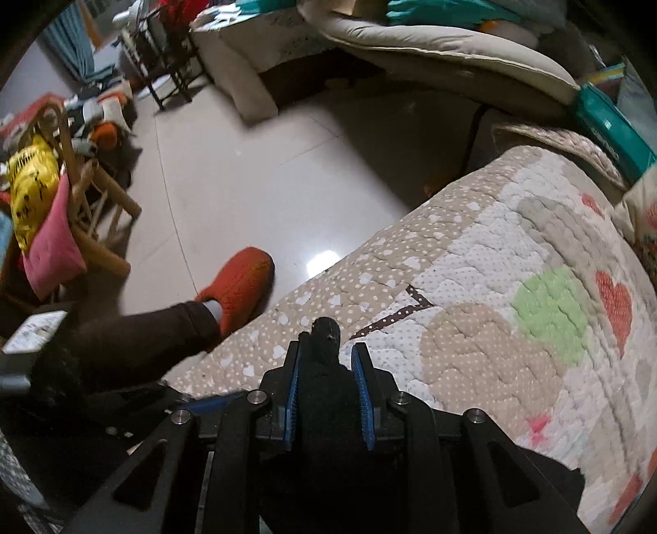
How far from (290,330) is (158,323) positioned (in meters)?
0.26

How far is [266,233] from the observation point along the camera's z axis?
0.61 meters

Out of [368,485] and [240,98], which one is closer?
[368,485]

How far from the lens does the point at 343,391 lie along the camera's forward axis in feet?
0.34

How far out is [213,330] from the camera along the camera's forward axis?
1.359 ft

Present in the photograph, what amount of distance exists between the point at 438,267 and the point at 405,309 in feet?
0.14

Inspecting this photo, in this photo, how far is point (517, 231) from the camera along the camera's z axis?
0.17 meters

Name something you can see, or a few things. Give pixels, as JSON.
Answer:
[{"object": "glossy floor", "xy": [320, 263]}]

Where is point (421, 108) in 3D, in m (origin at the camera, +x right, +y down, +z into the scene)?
(0.362, -0.652, 0.726)

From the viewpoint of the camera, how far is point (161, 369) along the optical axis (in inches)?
12.43

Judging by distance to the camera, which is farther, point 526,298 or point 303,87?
point 303,87

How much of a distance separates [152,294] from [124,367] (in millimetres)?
421

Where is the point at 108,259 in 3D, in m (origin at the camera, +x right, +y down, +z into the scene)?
(-0.657, -0.074, 0.555)

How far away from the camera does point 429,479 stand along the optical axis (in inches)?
1.87

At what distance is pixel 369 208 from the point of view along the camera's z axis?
599 mm

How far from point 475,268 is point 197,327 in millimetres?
405

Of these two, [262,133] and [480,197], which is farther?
[262,133]

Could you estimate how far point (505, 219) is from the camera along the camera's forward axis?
0.18m
